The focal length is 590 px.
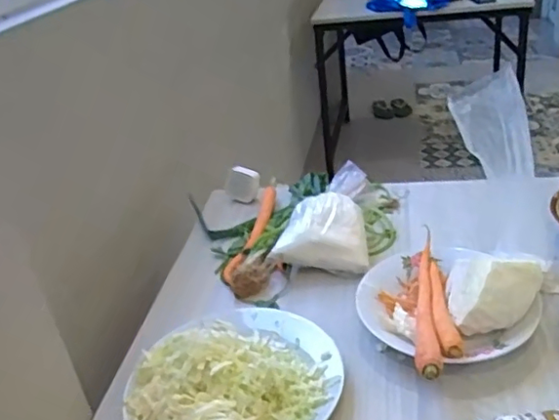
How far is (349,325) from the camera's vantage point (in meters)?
0.695

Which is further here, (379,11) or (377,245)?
(379,11)

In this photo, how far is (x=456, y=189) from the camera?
0.943 metres

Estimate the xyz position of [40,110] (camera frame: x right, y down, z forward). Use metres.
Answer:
(-0.262, -0.109, 0.657)

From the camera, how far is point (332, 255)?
780 mm

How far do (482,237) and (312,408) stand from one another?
414 mm

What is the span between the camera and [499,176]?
0.673 meters

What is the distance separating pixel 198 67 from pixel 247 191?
29.4 cm

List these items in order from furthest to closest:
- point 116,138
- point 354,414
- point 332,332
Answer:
1. point 116,138
2. point 332,332
3. point 354,414

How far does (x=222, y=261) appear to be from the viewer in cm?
85.3

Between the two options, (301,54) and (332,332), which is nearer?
(332,332)

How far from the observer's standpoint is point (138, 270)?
3.196ft

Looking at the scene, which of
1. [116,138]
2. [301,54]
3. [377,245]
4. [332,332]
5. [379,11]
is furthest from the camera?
[301,54]

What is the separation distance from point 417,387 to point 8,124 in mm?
507

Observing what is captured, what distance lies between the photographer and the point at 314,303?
0.742 metres

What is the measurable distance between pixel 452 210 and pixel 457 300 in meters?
0.276

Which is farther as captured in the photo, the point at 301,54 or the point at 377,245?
the point at 301,54

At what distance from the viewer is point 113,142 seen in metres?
0.763

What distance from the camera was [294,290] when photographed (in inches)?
30.41

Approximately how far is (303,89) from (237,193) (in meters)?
1.685

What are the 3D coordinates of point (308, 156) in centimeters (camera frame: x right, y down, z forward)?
(13.6, -24.4, 271.0)

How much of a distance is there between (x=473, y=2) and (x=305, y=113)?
2.741 ft

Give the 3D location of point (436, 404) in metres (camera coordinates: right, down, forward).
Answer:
(0.158, 0.195, 0.589)
